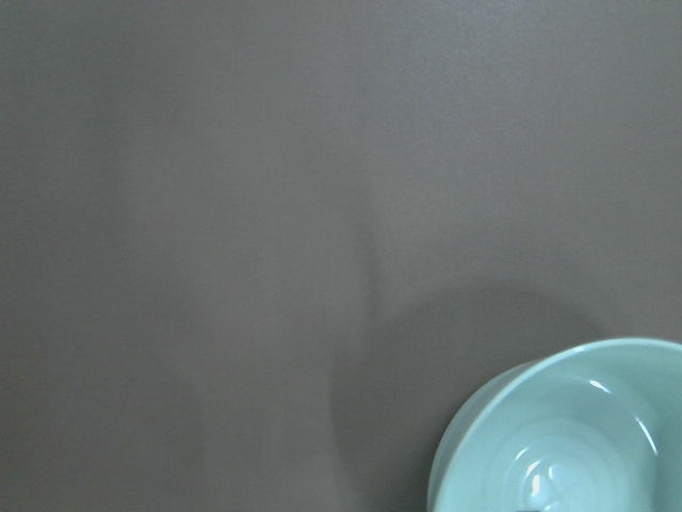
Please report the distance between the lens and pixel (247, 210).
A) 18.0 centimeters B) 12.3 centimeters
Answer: A)
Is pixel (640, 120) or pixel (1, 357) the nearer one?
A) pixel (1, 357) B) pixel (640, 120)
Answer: A)
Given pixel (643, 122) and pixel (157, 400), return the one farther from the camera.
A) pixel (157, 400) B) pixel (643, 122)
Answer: B)
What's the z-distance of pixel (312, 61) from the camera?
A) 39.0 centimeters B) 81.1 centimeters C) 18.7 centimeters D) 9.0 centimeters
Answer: C)
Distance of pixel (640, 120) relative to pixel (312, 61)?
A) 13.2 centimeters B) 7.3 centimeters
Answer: A)
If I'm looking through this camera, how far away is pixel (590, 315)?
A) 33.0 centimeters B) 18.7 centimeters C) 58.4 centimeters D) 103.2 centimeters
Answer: B)
